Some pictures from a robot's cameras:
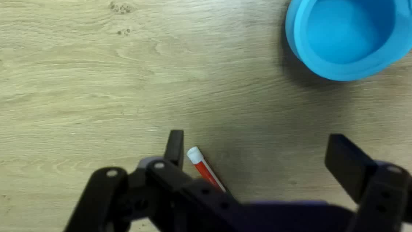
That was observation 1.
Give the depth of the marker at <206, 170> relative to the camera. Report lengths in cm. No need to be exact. 37 cm
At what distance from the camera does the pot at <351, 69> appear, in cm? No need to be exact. 27 cm
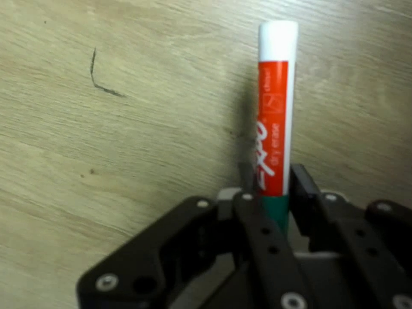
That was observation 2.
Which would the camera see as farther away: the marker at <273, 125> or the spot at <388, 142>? the spot at <388, 142>
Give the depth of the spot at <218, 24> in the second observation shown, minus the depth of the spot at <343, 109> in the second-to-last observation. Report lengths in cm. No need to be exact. -12 cm
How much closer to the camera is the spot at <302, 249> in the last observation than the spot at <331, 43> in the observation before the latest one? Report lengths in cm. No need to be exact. 4 cm
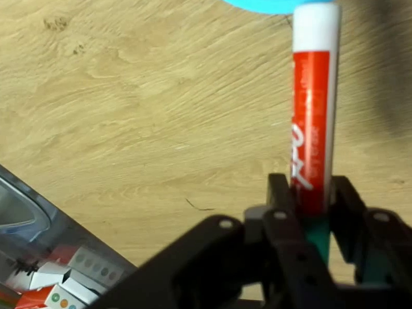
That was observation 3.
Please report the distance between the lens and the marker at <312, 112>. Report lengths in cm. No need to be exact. 14 cm
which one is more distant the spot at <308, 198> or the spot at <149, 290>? the spot at <308, 198>
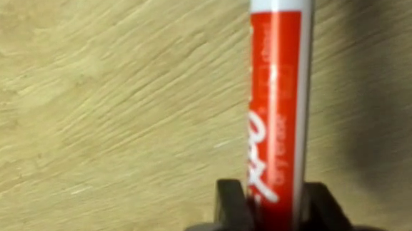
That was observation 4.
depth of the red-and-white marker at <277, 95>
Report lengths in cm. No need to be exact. 15 cm
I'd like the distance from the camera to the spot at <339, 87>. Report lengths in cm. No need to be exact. 26 cm
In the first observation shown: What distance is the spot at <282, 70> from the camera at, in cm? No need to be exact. 32 cm
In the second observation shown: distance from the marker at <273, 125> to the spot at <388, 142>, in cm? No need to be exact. 13 cm
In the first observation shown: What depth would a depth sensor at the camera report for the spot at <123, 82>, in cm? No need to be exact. 34 cm
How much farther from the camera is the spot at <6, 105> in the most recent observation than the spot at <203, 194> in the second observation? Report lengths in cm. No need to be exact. 6 cm
